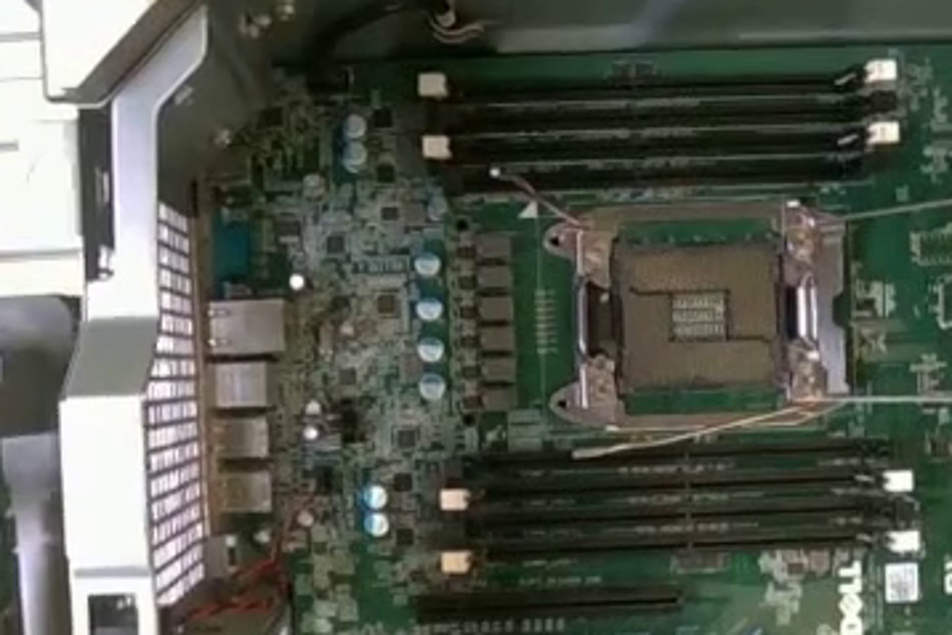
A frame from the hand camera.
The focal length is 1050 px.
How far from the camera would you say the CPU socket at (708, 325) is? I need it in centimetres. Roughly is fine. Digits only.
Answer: 36
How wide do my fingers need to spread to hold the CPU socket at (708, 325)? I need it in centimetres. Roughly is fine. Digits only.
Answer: 9
